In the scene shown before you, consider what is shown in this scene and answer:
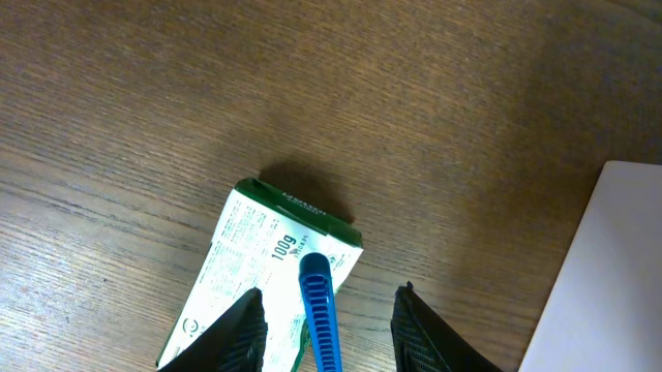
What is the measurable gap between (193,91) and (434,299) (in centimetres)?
14.6

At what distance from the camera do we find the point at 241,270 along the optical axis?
12.7 cm

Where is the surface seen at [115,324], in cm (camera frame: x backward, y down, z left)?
(-16.3, 6.8, 10.7)

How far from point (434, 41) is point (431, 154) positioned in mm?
48

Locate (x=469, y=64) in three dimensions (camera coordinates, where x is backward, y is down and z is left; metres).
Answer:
(-0.144, -0.053, -0.059)

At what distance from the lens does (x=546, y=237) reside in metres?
0.156

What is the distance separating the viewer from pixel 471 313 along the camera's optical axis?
6.38 inches

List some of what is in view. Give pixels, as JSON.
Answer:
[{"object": "blue razor", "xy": [318, 309]}]

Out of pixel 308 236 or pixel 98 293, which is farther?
pixel 98 293

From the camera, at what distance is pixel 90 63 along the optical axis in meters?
0.144

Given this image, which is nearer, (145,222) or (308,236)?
(308,236)

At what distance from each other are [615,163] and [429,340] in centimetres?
13.8

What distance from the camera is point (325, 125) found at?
5.83 inches

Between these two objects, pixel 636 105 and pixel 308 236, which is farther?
pixel 636 105

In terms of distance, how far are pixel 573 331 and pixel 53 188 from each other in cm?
23.9

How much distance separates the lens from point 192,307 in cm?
13.3

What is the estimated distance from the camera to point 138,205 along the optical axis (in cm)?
15.4

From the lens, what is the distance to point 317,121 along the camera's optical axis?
0.148 meters
